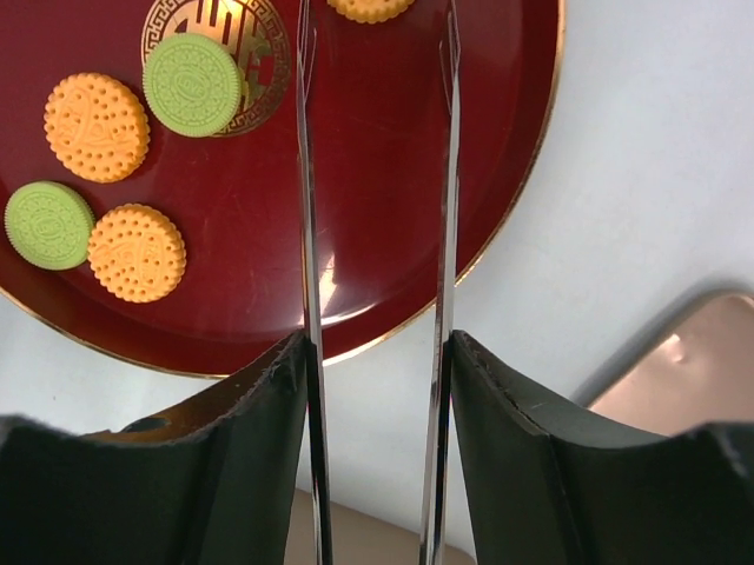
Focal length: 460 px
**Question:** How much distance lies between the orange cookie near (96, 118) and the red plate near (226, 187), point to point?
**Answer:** Approximately 6.5 centimetres.

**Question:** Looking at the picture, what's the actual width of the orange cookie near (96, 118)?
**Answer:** Around 4.8 centimetres, I'd say.

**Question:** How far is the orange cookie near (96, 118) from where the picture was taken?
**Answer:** 21.0 centimetres from the camera.

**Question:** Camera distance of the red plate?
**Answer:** I'd say 22.6 centimetres.

